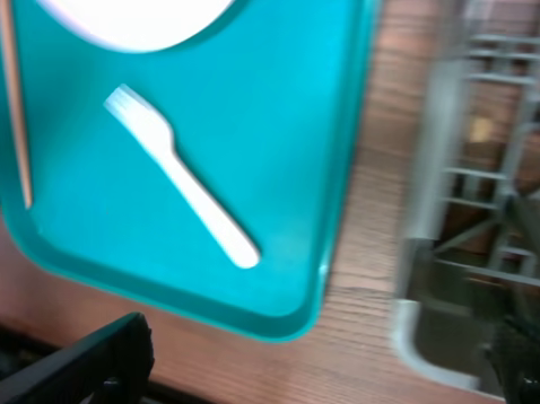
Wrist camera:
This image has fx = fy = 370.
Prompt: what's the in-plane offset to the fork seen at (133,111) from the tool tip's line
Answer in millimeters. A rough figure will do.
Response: Left 137 mm, then up 20 mm

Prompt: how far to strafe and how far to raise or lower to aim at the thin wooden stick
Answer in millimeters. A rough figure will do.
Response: Left 236 mm, then up 83 mm

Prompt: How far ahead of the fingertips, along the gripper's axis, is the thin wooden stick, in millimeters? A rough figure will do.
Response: 227 mm

